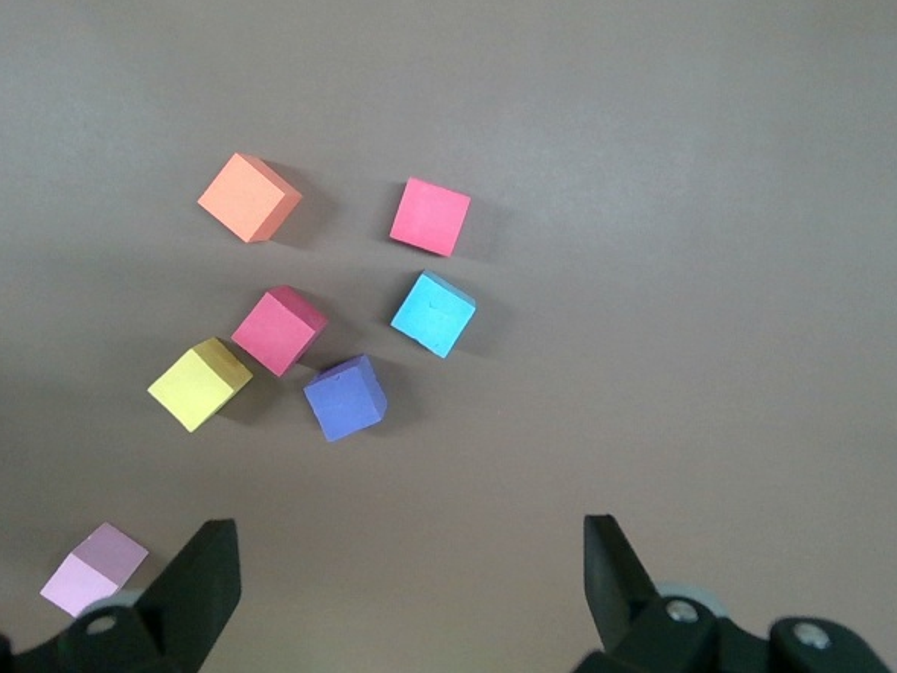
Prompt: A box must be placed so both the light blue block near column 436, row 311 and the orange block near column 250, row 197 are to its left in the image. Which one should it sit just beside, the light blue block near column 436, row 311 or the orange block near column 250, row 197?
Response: The light blue block

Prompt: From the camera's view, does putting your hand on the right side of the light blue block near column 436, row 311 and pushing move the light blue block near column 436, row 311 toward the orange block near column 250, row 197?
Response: Yes

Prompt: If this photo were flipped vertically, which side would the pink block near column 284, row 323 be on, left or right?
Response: Left

